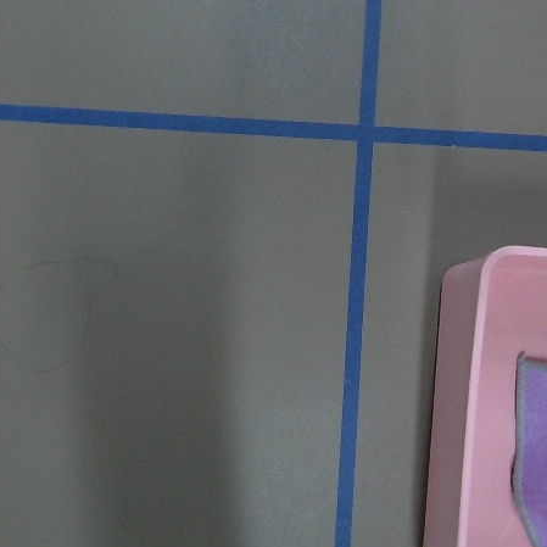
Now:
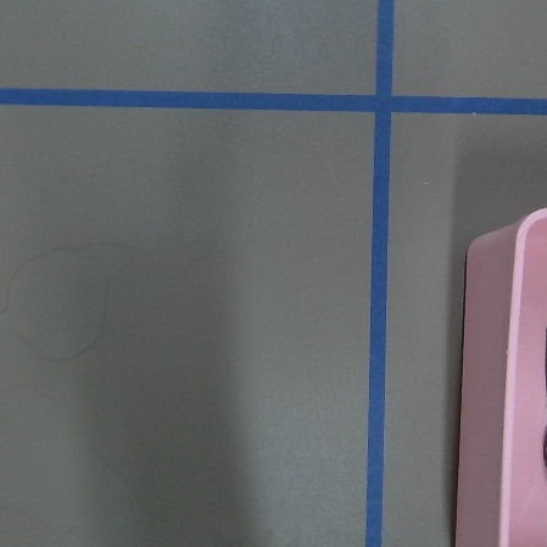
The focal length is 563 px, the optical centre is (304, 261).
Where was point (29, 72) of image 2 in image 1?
[23, 90]
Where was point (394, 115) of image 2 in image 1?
[375, 145]
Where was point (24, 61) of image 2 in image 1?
[19, 79]
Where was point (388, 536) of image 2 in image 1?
out of view
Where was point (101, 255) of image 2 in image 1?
[86, 270]
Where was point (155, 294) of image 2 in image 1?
[136, 310]
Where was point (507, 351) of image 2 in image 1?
[470, 383]
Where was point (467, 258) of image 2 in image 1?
[442, 287]
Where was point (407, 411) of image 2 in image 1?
[379, 434]
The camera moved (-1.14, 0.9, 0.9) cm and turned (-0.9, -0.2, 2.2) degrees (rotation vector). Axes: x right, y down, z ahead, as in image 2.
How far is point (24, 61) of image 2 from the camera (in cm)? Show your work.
Same point in image 1: (19, 79)
Lens distortion: small
Without the rotation = (19, 79) rotated by (0.9, 0.2, -2.2) degrees = (13, 81)
Parallax in y = 81 - 61 = 20 px
Pixels from centre = 81 - 261 = -180 px
Depth = (focal length * move down - pixels from centre * move ahead) / parallax = (563 * 0.9 - (-180) * 0.9) / 20 = (506.7 - (-162)) / 20 = 668.7 / 20 = 33.4 cm
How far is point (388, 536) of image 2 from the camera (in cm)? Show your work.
Same point in image 1: out of view, so can't triangulate
Depth ≈ 35.2 cm
